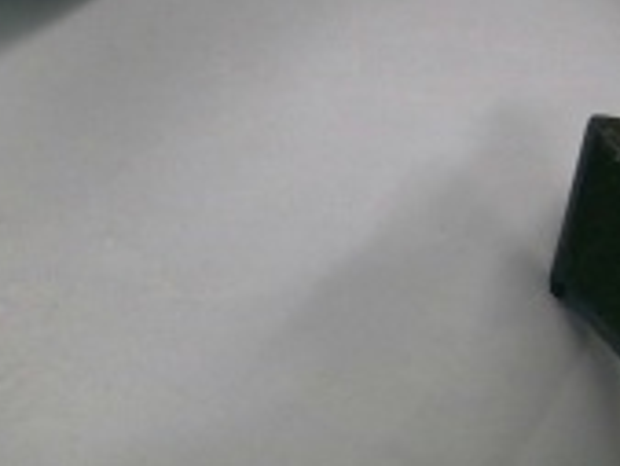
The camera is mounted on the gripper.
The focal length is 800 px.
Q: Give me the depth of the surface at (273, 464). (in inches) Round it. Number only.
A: 4
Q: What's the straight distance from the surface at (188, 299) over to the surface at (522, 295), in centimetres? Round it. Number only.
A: 4
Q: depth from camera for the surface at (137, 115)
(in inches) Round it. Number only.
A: 4
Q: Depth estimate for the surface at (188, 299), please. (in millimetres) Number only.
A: 98
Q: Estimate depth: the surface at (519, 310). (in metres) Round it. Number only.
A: 0.11
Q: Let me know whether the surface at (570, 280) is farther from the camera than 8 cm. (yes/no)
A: Yes.
